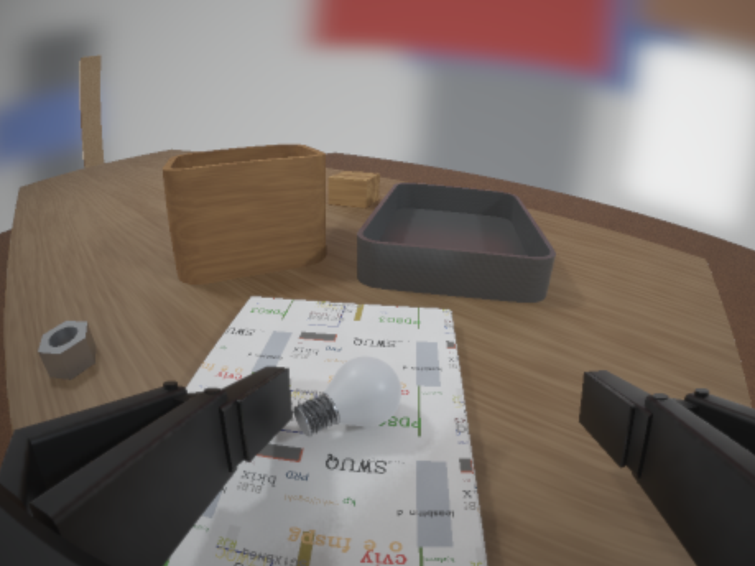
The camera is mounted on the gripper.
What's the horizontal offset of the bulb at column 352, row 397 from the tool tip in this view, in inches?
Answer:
left 1.1 in
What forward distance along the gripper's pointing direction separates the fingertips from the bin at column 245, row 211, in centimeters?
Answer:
11.4 cm
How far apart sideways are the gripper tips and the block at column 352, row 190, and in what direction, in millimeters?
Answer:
left 99 mm
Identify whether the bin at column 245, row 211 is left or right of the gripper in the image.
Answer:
left
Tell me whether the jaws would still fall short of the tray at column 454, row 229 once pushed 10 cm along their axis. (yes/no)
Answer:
yes
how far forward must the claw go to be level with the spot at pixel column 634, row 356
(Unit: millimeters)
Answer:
80 mm
